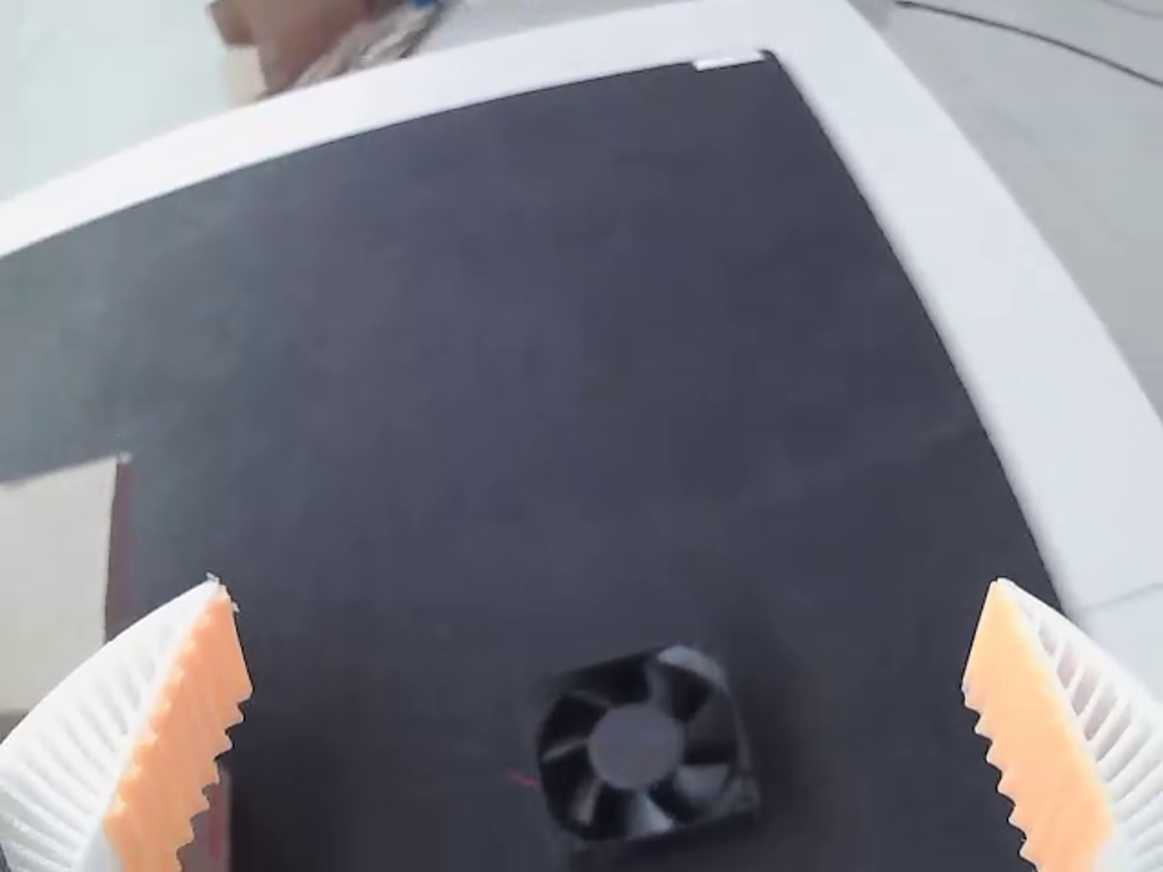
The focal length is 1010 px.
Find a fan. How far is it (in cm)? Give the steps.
Position in the image: (640, 740)
Opposite edges: (540, 772), (739, 723)
Size in pixels = √((739 − 540)² + (772 − 723)²) = 205 px
Physical size ≈ 9.1 cm
Depth = focal length × physical size ÷ size in pixels = 1010 × 9.1 ÷ 205 = 44.8 cm
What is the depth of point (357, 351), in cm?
67.6
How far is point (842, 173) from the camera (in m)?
0.733
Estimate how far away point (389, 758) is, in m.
0.474
